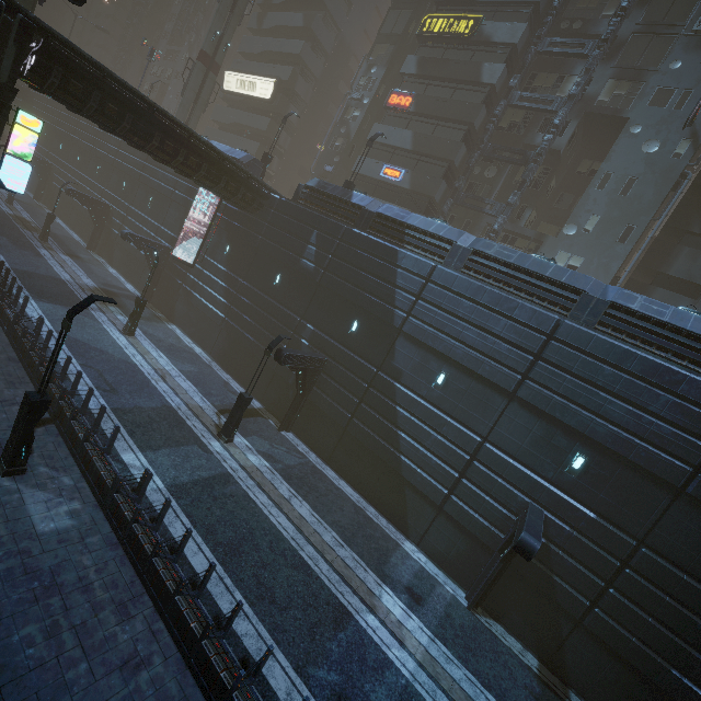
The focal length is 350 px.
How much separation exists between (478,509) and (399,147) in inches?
1116

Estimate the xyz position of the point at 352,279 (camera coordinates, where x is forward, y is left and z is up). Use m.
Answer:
(19.33, -0.09, 3.90)

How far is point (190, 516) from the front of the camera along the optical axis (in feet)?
38.1

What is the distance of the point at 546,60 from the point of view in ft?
90.1

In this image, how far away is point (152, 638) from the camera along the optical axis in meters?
8.04

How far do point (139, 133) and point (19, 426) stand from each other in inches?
578

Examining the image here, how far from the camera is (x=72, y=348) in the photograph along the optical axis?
17266 mm

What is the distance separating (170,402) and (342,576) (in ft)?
36.7

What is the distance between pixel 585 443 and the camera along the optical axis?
13.5 metres

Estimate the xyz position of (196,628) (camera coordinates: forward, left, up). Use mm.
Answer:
(7973, 3500, -6316)

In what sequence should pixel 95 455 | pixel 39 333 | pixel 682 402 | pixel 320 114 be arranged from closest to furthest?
pixel 95 455, pixel 682 402, pixel 39 333, pixel 320 114

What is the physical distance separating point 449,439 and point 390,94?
30408 millimetres

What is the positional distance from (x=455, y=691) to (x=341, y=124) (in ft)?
136

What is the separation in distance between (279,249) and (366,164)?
14790 mm

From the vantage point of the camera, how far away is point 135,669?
7.38 meters

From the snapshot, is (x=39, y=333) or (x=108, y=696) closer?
(x=108, y=696)

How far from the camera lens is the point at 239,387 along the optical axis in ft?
74.3

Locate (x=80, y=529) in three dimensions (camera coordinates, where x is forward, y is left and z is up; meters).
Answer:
(9.47, 7.29, -4.84)

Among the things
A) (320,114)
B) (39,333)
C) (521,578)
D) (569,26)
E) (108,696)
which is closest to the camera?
(108,696)

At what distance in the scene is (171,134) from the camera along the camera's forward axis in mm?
17375

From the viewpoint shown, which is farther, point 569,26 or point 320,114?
point 320,114

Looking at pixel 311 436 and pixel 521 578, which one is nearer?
pixel 521 578

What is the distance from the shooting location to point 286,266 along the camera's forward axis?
72.7 feet
